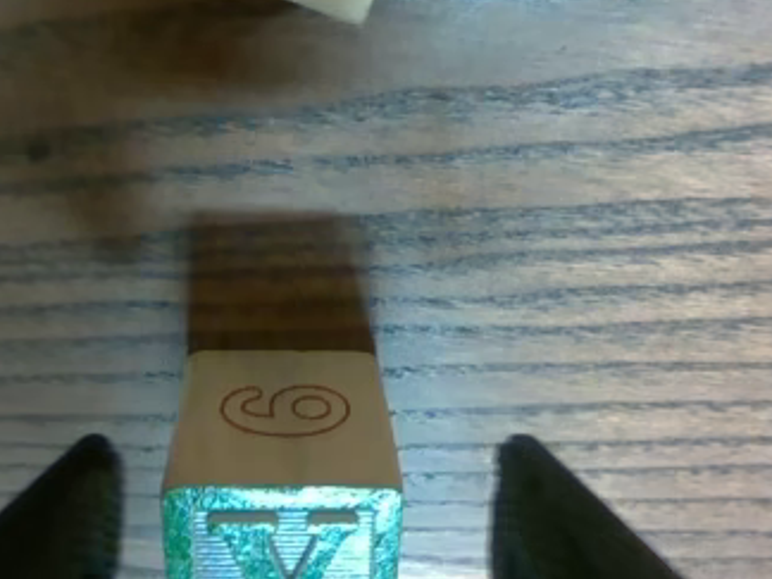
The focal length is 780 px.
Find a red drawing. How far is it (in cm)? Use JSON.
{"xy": [306, 408], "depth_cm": 10.8}
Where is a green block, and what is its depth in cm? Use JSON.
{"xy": [279, 551], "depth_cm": 9.6}
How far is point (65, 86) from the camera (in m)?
0.105
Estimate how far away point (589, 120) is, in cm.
10.7
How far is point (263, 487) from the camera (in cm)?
9.4
